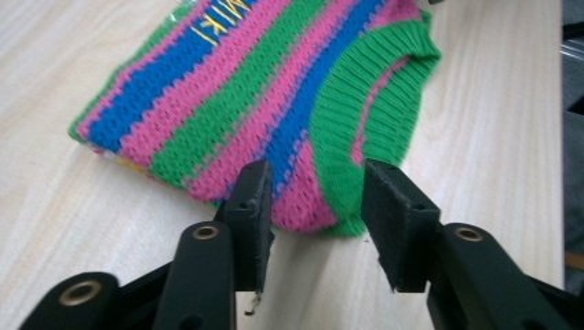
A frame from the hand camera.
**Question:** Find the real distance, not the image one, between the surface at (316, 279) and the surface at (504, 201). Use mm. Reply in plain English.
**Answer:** Approximately 100 mm.

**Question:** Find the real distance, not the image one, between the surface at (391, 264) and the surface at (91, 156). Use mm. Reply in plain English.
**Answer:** Approximately 136 mm.

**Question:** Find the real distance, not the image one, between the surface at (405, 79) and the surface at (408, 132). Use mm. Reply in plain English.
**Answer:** Approximately 31 mm.

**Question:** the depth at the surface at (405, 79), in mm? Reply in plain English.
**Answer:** I'd estimate 161 mm.

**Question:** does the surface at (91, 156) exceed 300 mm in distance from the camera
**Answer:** no

